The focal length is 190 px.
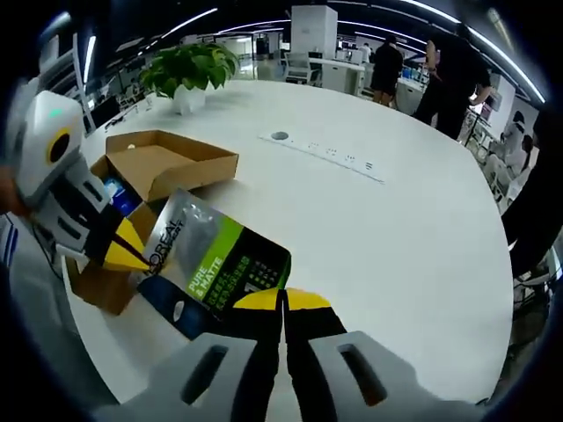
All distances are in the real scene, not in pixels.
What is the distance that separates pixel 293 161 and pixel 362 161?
0.148m

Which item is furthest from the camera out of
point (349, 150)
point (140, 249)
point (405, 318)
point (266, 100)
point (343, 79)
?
point (343, 79)

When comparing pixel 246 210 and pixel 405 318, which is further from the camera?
pixel 246 210

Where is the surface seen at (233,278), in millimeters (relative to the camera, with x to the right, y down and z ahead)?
(-40, 58, 141)

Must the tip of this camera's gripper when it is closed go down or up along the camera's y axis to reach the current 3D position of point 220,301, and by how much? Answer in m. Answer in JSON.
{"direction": "down", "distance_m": 0.023}

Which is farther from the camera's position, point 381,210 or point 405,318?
point 381,210

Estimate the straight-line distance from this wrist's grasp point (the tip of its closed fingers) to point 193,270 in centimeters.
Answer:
9.3

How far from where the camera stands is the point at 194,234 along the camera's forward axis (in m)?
0.158

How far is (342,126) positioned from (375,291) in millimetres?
438

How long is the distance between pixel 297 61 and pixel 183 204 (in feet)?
11.090

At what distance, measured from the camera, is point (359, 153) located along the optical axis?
0.374 meters

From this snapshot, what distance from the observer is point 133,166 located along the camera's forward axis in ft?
0.777

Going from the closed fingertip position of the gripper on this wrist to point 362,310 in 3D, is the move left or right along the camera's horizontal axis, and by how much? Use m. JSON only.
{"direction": "right", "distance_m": 0.080}

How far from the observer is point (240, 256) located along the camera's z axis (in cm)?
14.7

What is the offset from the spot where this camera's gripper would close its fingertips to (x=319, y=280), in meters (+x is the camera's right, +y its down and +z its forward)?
(0.032, 0.029, 0.072)

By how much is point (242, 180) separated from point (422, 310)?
34.4cm

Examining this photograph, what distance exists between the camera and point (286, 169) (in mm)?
332

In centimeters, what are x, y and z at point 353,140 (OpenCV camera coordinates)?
(17.6, -16.8, 41.3)

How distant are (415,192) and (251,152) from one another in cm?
34.7

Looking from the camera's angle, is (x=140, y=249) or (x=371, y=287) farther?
(x=371, y=287)

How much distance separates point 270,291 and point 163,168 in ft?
0.927

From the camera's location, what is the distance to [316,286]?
0.641ft

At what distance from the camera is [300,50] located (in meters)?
3.724

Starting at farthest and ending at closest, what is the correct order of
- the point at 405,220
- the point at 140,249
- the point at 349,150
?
the point at 349,150, the point at 405,220, the point at 140,249

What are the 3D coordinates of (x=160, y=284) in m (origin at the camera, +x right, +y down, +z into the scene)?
(-0.115, 0.073, 0.137)

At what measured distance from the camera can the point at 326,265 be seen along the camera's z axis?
0.212 m

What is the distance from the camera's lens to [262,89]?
0.753 metres
